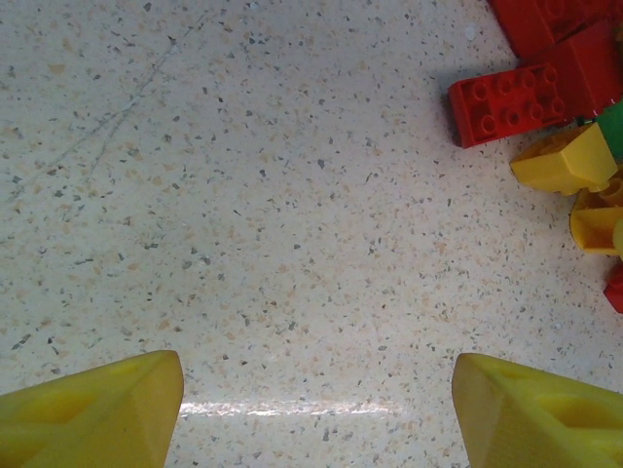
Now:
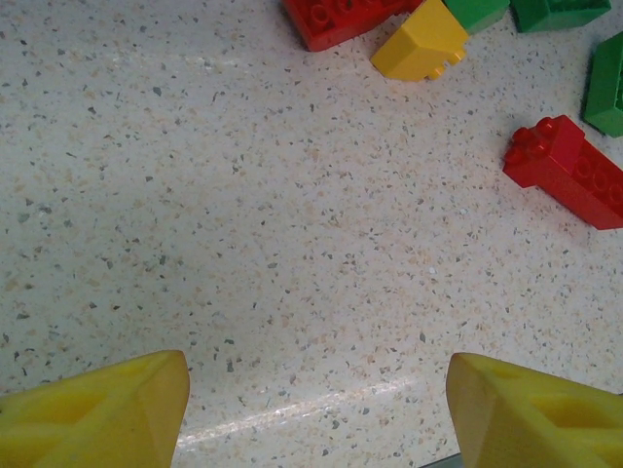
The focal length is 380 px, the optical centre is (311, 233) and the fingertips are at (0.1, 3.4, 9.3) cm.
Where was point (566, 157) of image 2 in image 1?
out of view
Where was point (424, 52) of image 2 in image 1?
[571, 178]
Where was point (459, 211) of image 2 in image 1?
[555, 325]
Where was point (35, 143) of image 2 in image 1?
[210, 197]
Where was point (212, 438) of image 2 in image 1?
out of view
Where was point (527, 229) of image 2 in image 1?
[612, 354]
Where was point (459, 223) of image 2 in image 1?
[552, 337]
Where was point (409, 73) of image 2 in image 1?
[544, 186]
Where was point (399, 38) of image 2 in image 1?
[553, 160]
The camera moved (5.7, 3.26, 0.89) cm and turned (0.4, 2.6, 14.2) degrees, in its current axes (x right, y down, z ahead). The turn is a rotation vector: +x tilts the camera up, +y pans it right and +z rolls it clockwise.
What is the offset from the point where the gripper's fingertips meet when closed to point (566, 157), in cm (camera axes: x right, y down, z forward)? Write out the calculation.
In image 1: out of view, so can't triangulate
Depth ≈ 21.0 cm
Right of the camera ≈ 14.3 cm
Down from the camera ≈ -4.2 cm
Offset = (right, down, depth) − fingertips = (14.3, -4.2, 21.0) − (0.1, 3.4, 9.3) = (14.2, -7.6, 11.7) cm
Would the fingertips close on that exact spot? no
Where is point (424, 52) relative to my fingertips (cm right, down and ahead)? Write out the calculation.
In image 1: (571, 178)
Lens distortion: small
With the camera's turn undone = (571, 178) rotated by (-0.4, -2.6, -14.2) degrees = (526, 124)
Disparity in x = 526 − 424 = 102 px
Pixels from centre = 526 − 311 = 215 px
Depth = (focal length × move right − pixels from centre × move ahead) ÷ disparity = (380 × 5.7 − 215 × 0.89) ÷ 102 = (2166 − 191.35) ÷ 102 = 1974.65 ÷ 102 = 19.4 cm
Right of the camera = (x − centre x) × depth ÷ focal length = (424 − 311) × 19.4 ÷ 380 = 5.8 cm
Down from the camera = (y − centre y) × depth ÷ focal length = (52 − 233) × 19.4 ÷ 380 = -9.2 cm
Offset = (right, down, depth) − fingertips = (5.8, -9.2, 19.4) − (0.1, 3.4, 9.3) = (5.7, -12.6, 10.1) cm
Would the fingertips close on that exact spot? no
